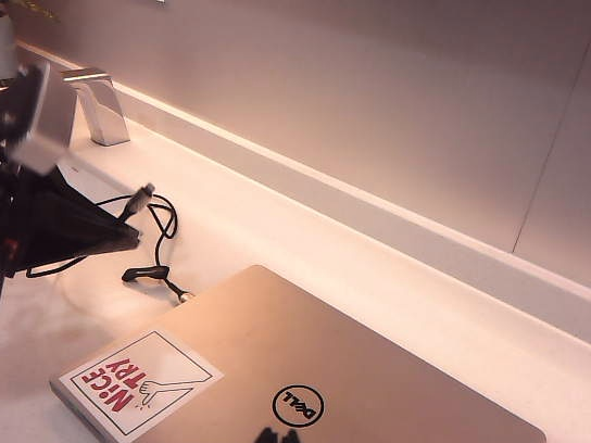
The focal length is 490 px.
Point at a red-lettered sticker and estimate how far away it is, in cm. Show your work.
Position in the image: (134, 385)
Opposite edges: (91, 413), (186, 346)
Apparent size = √((186 − 91)² + (413 − 346)²) = 116 px
Physical size ≈ 8.8 cm
Distance from the camera = focal length × physical size / apparent size = 490 × 8.8 / 116 = 37.2 cm
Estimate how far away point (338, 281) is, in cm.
55.8
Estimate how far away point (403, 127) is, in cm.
56.1
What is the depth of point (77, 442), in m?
0.36
